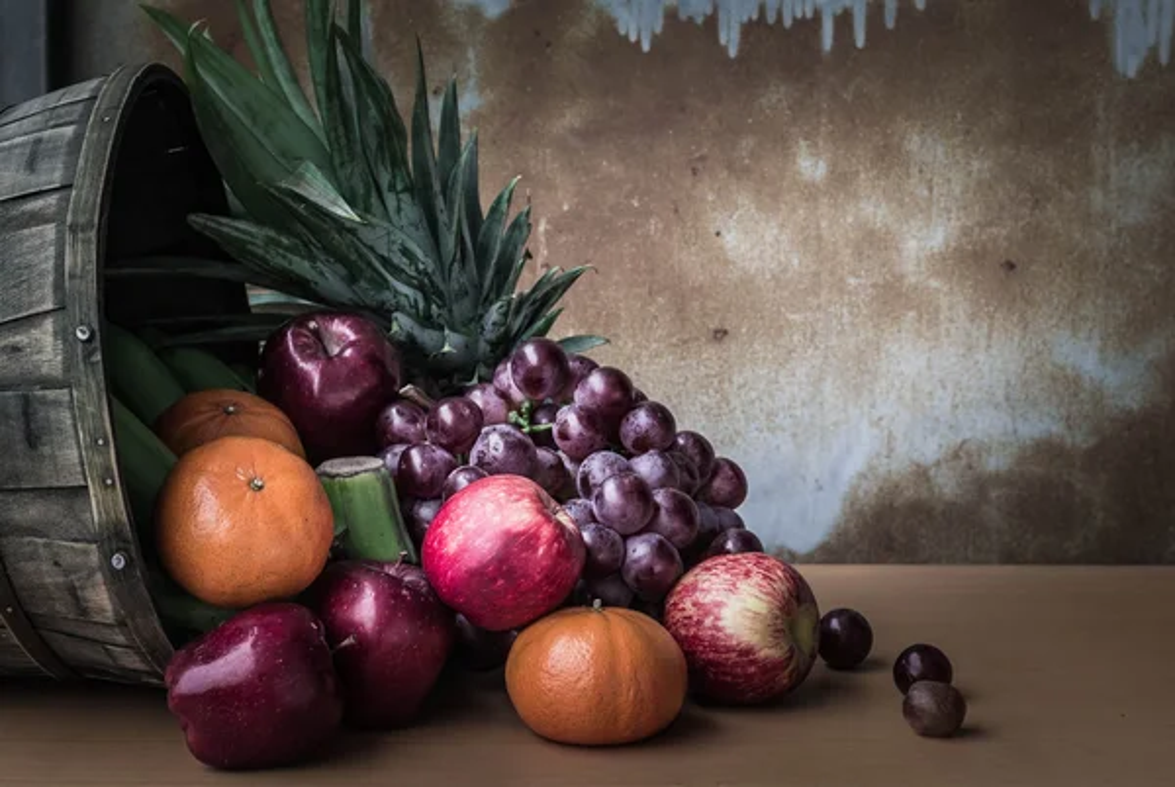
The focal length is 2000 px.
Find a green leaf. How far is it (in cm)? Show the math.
Pixel: (427, 161)
Endpoints: (418, 40), (443, 261)
Apparent size = √((443 − 418)² + (261 − 40)²) = 222 px
Physical size ≈ 12.0 cm
Distance from the camera = focal length × physical size ÷ apparent size = 2000 × 12.0 ÷ 222 = 108.1 cm
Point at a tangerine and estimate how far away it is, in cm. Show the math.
Pixel: (243, 523)
Endpoints: (159, 508), (331, 537)
Apparent size = √((331 − 159)² + (537 − 508)²) = 174 px
Physical size ≈ 7.3 cm
Distance from the camera = focal length × physical size ÷ apparent size = 2000 × 7.3 ÷ 174 = 83.9 cm
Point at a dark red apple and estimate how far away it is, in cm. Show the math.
Pixel: (257, 690)
Endpoints: (181, 725), (329, 654)
Apparent size = √((329 − 181)² + (725 − 654)²) = 164 px
Physical size ≈ 6.5 cm
Distance from the camera = focal length × physical size ÷ apparent size = 2000 × 6.5 ÷ 164 = 79.3 cm
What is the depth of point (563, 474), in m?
0.939
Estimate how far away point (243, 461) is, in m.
0.842
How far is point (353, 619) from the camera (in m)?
0.838
